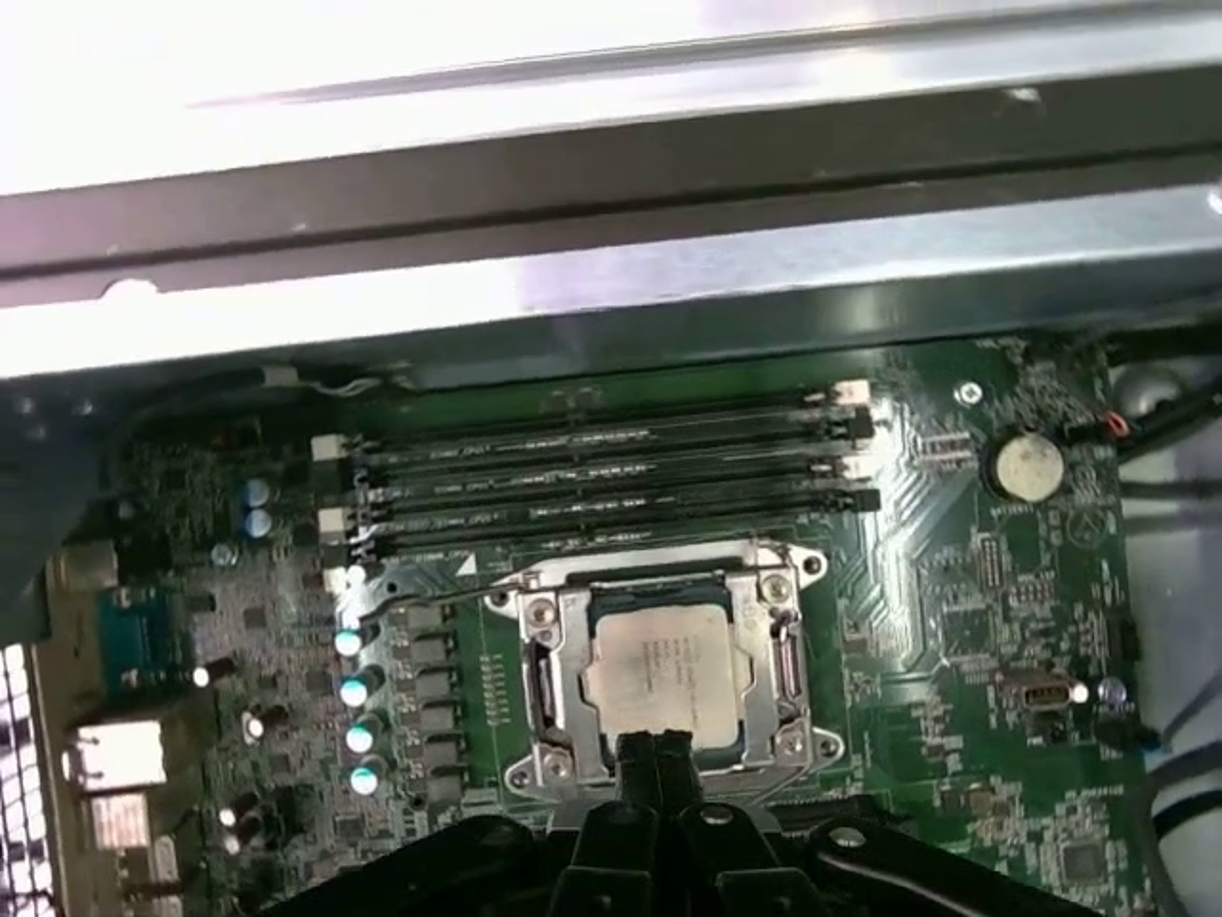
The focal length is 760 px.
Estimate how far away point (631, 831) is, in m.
0.105
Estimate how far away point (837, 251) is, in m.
0.077
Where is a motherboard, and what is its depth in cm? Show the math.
Position in the image: (405, 602)
Edges: (90, 625), (1131, 627)
Apparent size = √((1131 - 90)² + (627 - 625)²) = 1041 px
Real size ≈ 30.8 cm
Depth = focal length × real size / apparent size = 760 × 30.8 / 1041 = 22.5 cm
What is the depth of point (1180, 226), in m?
0.077
